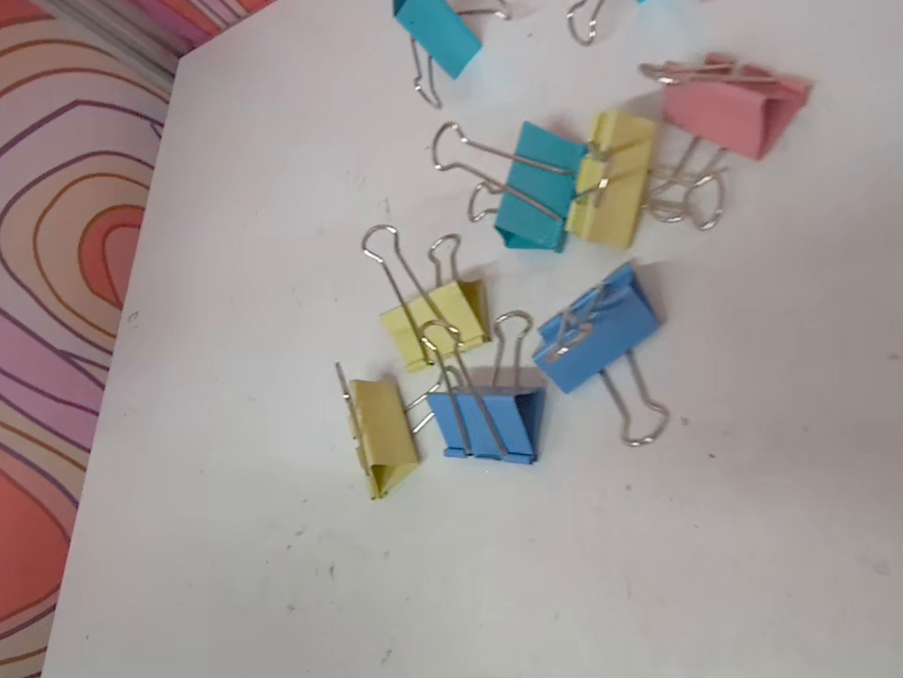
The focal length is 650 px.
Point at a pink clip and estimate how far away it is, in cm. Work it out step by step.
Pixel: (734, 102)
Edges: (662, 81), (788, 123)
Size in the image = √((788 − 662)² + (123 − 81)²) = 133 px
True size ≈ 5.5 cm
Distance = focal length × true size ÷ size in the image = 650 × 5.5 ÷ 133 = 26.9 cm
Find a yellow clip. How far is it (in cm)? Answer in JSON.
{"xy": [606, 214], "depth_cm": 28.8}
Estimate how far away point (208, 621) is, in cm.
39.6
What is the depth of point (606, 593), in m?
0.265
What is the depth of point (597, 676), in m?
0.260
